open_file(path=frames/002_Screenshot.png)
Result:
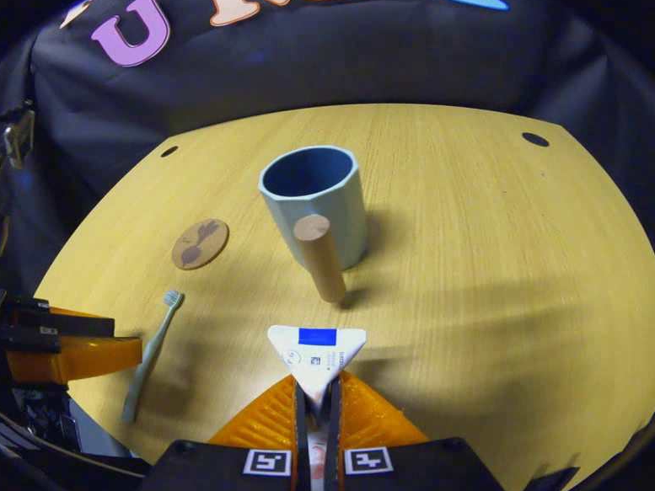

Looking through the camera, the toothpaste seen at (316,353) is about 4.9 inches away.
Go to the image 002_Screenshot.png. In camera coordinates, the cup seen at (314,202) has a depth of 7.2 inches.
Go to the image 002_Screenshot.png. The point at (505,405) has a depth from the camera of 5.4 inches.
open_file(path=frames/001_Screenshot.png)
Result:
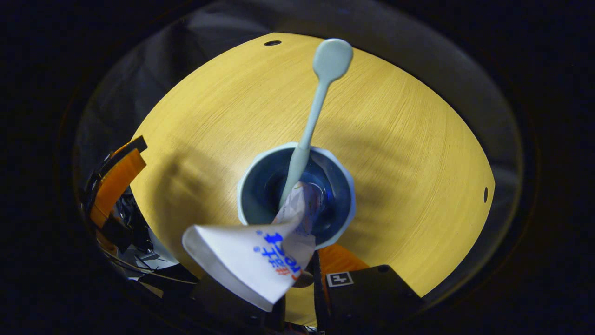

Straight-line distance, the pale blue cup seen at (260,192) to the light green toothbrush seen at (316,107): 3.2 inches.
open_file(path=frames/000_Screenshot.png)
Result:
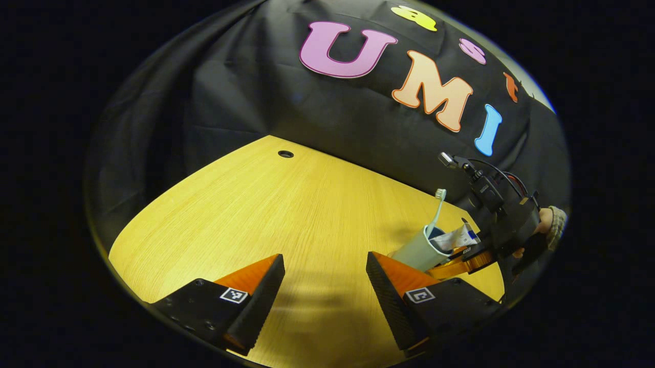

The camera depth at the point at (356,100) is 18.8 inches.
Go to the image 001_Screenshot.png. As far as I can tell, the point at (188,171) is 8.8 inches from the camera.
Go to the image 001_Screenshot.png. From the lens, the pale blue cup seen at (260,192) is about 4.5 inches away.
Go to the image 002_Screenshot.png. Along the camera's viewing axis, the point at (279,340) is 5.2 inches out.
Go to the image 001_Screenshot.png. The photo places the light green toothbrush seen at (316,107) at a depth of 2.8 inches.
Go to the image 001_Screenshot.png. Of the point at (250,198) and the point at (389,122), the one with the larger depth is the point at (389,122).
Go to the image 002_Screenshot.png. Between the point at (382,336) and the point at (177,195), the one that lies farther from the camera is the point at (177,195).
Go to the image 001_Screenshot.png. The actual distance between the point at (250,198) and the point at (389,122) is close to 10.3 inches.
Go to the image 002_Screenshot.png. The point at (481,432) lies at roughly 5.1 inches from the camera.
